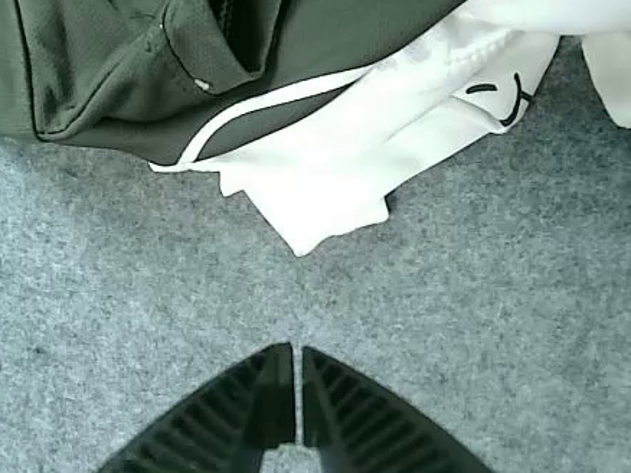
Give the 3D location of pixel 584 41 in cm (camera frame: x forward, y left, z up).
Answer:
(21.1, -8.7, 6.3)

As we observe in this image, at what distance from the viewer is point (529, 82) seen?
0.692 ft

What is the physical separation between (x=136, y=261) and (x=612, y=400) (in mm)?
192

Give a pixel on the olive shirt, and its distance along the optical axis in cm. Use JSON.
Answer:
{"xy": [131, 33], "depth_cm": 20.3}

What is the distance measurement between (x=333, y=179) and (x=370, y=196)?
0.051ft

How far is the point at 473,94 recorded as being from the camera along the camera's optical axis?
0.21 metres

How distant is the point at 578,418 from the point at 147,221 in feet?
0.60

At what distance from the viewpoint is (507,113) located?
20.9 cm

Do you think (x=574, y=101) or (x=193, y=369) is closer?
(x=574, y=101)

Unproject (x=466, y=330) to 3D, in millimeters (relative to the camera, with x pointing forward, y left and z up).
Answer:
(240, -56, -35)

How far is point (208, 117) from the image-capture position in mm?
212

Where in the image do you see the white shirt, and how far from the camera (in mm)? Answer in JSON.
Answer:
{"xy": [360, 142], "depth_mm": 213}

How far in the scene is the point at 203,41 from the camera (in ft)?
0.63

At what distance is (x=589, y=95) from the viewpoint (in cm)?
21.9

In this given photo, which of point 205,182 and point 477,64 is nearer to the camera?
point 477,64

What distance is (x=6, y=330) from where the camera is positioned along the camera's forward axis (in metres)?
0.29

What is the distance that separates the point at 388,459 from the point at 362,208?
5.40 inches

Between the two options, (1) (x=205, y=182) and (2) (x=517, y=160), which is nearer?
(2) (x=517, y=160)

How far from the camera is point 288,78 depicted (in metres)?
0.20
